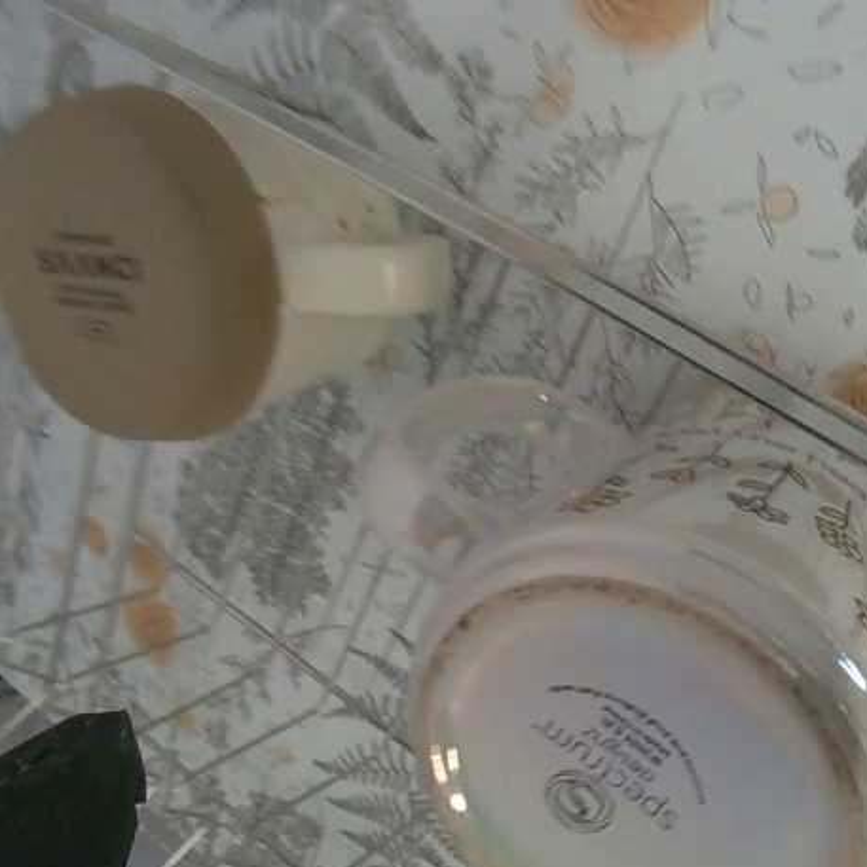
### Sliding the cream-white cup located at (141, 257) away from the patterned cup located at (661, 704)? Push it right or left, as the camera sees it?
Left

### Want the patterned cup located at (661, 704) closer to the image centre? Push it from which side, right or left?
Right

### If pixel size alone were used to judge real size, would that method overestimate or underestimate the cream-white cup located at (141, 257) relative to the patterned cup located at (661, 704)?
Underestimate

